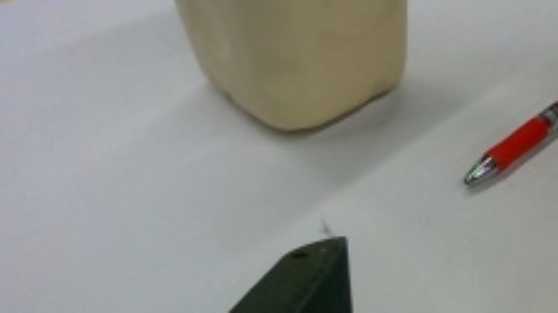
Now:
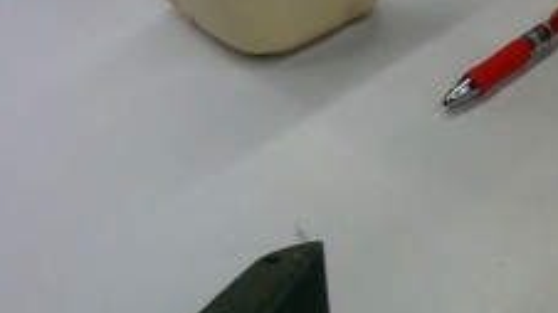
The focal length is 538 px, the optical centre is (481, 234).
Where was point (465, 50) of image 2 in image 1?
[484, 126]
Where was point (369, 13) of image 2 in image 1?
[393, 88]
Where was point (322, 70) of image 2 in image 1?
[348, 146]
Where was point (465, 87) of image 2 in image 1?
[486, 166]
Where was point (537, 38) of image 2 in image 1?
[553, 116]
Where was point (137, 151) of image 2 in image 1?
[173, 226]
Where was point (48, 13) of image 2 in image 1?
[94, 87]
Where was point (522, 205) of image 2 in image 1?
[539, 286]
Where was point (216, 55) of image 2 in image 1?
[248, 129]
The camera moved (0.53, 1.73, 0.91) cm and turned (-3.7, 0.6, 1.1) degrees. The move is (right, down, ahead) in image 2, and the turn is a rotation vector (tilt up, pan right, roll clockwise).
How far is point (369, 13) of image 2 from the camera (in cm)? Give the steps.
In image 1: (393, 88)
Lens distortion: small
With the camera's turn undone = (393, 88) rotated by (3.7, -0.6, -1.1) degrees = (382, 52)
Parallax in y = 52 − 13 = 39 px
Pixels from centre = 52 − 234 = -182 px
Depth = (focal length × move down − pixels from centre × move ahead) ÷ parallax = (538 × 1.73 − (-182) × 0.91) ÷ 39 = (930.74 − (-165.62)) ÷ 39 = 1096.36 ÷ 39 = 28.1 cm
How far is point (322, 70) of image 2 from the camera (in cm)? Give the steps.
In image 1: (348, 146)
Lens distortion: small
With the camera's turn undone = (348, 146) rotated by (3.7, -0.6, -1.1) degrees = (338, 112)
Parallax in y = 112 − 70 = 42 px
Pixels from centre = 112 − 234 = -122 px
Depth = (focal length × move down − pixels from centre × move ahead) ÷ parallax = (538 × 1.73 − (-122) × 0.91) ÷ 42 = (930.74 − (-111.02)) ÷ 42 = 1041.76 ÷ 42 = 24.8 cm
